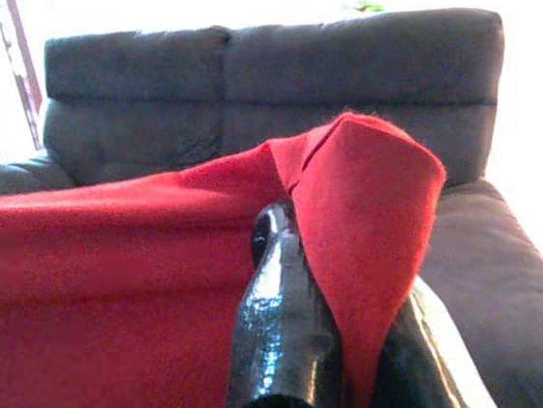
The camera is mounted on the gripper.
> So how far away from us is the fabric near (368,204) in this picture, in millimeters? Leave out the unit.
60
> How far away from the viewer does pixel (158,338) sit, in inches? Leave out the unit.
3.9
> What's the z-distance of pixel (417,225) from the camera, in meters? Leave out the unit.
0.060
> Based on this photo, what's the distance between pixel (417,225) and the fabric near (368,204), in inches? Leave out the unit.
0.3
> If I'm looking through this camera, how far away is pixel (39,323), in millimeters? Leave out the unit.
102
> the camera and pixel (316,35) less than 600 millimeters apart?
no
